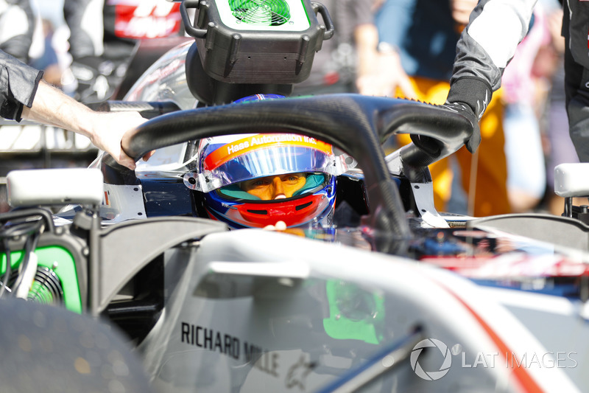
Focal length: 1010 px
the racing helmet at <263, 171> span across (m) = 0.27
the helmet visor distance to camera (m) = 1.74
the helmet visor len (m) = 0.28
